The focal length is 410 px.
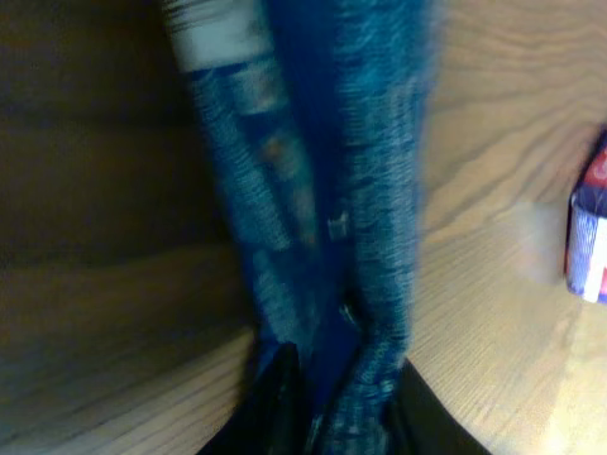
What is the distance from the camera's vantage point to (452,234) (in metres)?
0.19

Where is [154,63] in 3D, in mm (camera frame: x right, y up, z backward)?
(-28, 31, -80)

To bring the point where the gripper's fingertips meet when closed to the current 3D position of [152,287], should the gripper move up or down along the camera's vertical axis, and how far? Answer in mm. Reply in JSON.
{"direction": "up", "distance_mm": 21}

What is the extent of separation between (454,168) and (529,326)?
25.1 centimetres

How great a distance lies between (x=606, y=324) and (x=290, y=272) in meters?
0.60

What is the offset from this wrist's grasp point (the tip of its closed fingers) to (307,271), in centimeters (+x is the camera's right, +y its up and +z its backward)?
(-0.5, 2.3, -1.2)

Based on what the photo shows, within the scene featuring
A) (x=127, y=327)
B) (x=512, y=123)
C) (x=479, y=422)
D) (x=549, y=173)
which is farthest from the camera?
(x=479, y=422)

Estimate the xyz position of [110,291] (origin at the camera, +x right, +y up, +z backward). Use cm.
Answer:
(-3.8, -1.3, -8.5)

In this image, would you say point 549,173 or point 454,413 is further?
point 549,173

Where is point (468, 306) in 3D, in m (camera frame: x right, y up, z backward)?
(0.096, -0.046, -0.232)

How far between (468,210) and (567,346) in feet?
1.53

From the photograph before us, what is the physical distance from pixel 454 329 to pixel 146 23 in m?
0.21

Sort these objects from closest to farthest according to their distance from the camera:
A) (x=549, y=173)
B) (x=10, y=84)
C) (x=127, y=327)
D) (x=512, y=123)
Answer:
(x=10, y=84), (x=127, y=327), (x=512, y=123), (x=549, y=173)

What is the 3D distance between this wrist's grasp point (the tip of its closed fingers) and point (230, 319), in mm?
30

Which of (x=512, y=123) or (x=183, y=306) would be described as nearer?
(x=183, y=306)

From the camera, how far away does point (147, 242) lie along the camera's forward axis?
8.8 centimetres

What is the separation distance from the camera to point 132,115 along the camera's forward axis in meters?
0.08

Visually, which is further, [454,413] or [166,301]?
[454,413]

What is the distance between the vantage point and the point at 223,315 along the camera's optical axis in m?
0.11

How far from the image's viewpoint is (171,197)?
8.9cm

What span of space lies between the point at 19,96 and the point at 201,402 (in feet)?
0.26

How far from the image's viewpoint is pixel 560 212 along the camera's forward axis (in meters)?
0.34

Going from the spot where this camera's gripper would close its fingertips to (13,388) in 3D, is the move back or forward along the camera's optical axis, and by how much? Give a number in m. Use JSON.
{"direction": "back", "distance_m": 0.018}

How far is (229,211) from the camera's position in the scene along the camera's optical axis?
3.88 inches

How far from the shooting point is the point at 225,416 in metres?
0.12

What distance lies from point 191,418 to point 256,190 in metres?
0.06

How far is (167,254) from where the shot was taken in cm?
9.2
